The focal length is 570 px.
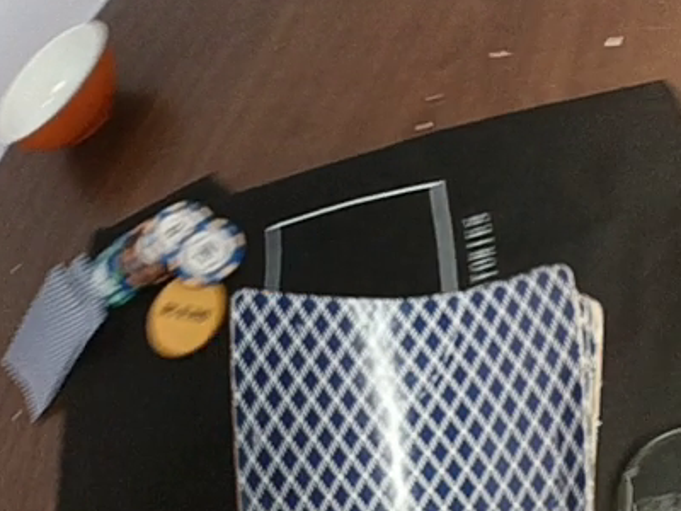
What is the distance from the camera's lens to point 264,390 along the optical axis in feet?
0.273

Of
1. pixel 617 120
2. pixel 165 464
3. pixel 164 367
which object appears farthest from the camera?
pixel 164 367

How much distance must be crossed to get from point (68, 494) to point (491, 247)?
0.273 metres

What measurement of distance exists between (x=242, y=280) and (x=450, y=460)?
0.246 meters

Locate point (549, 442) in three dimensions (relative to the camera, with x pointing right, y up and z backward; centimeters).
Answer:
(2.9, -2.6, -7.3)

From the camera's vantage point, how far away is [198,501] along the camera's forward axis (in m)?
0.261

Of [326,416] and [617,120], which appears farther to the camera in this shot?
[617,120]

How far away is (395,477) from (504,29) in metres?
0.318

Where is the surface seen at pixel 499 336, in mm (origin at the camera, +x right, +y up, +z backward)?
(22, -11, -78)

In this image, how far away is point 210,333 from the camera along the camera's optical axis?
0.987 ft

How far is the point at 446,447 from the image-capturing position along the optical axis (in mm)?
74

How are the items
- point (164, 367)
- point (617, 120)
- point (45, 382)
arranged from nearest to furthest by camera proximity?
1. point (617, 120)
2. point (164, 367)
3. point (45, 382)

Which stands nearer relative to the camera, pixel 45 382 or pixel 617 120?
pixel 617 120

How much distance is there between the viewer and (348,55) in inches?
14.35

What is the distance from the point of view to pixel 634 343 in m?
0.216

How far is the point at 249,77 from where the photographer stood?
1.287 feet

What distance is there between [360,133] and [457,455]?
0.897ft

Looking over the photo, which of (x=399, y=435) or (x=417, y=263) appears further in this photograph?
(x=417, y=263)

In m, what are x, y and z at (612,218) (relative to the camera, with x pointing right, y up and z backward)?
(0.123, 0.018, -0.240)

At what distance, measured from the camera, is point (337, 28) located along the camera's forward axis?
38.2cm

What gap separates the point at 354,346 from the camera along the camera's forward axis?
8.1 cm

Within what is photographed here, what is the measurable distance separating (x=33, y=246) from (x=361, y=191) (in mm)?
279

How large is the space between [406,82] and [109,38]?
13.39 inches
